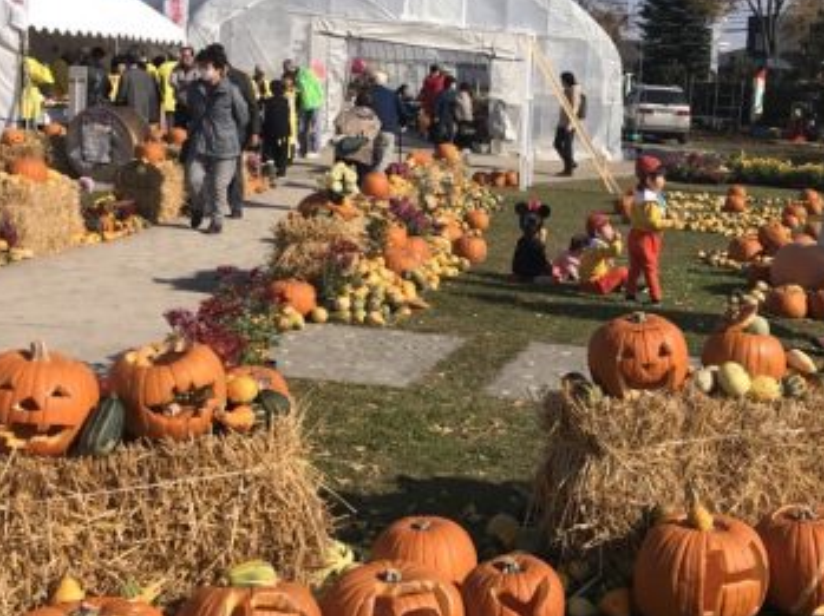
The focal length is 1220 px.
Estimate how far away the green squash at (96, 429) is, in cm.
384.4
